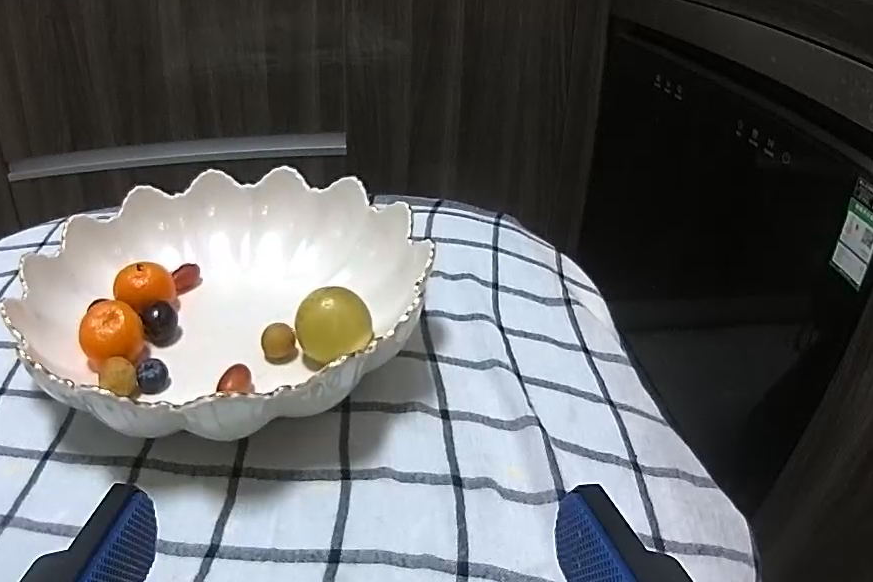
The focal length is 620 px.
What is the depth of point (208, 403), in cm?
27.4
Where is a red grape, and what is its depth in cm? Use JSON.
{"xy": [233, 376], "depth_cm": 35.9}
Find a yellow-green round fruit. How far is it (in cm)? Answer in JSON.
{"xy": [333, 323], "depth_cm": 36.5}
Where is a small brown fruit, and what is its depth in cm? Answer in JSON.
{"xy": [278, 341], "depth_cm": 38.8}
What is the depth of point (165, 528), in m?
0.293
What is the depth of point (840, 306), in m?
0.409
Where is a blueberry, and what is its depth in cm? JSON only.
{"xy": [150, 373], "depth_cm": 36.5}
